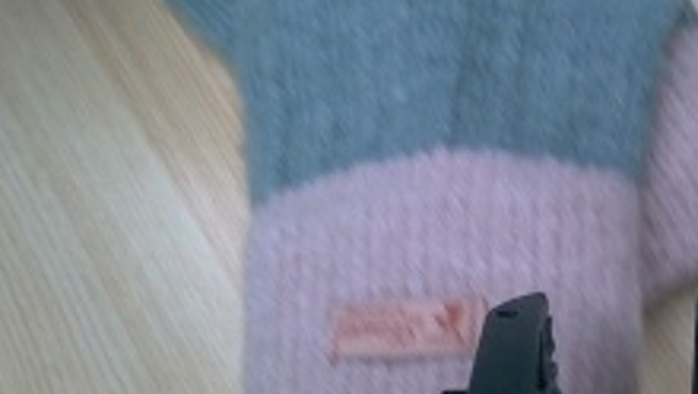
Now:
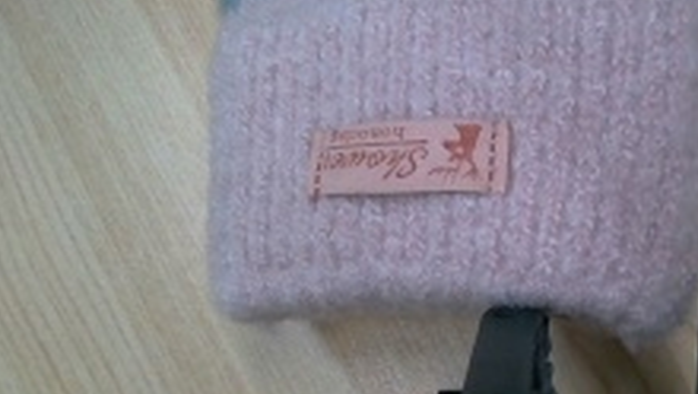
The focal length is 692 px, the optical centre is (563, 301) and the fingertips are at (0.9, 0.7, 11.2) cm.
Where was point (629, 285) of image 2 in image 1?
out of view
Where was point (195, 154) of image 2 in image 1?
[226, 311]
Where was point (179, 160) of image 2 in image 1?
[212, 316]
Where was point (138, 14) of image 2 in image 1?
[174, 193]
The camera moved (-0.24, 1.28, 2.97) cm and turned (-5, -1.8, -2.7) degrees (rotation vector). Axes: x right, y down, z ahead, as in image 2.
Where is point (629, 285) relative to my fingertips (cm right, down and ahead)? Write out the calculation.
Match in image 1: out of view, so can't triangulate
Estimated depth ≈ 10.4 cm
Right of the camera = (x − centre x) × depth / focal length = (629 − 563) × 10.4 / 692 = 1.0 cm
Down from the camera = (y − centre y) × depth / focal length = (285 − 301) × 10.4 / 692 = -0.2 cm
From the fingertips = (right, down, depth) − fingertips = (1.0, -0.2, 10.4) − (0.9, 0.7, 11.2) = (0.1, -0.9, -0.8) cm
Is that point where the fingertips would close? maybe
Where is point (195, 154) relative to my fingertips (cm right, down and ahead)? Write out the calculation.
Match in image 1: (226, 311)
Lens distortion: small
With the camera's turn undone = (226, 311) rotated by (5, 1.8, 2.7) degrees = (253, 236)
Parallax in y = 236 − 154 = 82 px
Pixels from centre = 236 − 301 = -65 px
Depth = (focal length × move down − pixels from centre × move ahead) / parallax = (692 × 1.28 − (-65) × 2.97) / 82 = (885.76 − (-193.05)) / 82 = 1078.81 / 82 = 13.2 cm
Right of the camera = (x − centre x) × depth / focal length = (195 − 563) × 13.2 / 692 = -7.0 cm
Down from the camera = (y − centre y) × depth / focal length = (154 − 301) × 13.2 / 692 = -2.8 cm
From the fingertips = (right, down, depth) − fingertips = (-7.0, -2.8, 13.2) − (0.9, 0.7, 11.2) = (-7.9, -3.5, 2.0) cm
Is that point where the fingertips would close? no
